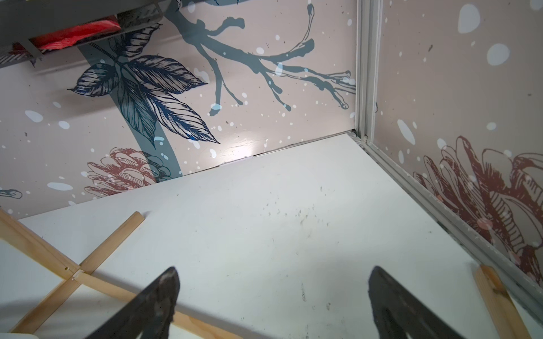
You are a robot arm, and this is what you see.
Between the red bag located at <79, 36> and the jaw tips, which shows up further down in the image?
the jaw tips
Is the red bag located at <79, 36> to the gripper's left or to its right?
left
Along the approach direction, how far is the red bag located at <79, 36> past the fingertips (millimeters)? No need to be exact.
~281 mm
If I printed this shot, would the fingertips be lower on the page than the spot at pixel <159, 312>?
no
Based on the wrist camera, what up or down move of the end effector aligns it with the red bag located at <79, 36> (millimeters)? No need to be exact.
up 126 mm
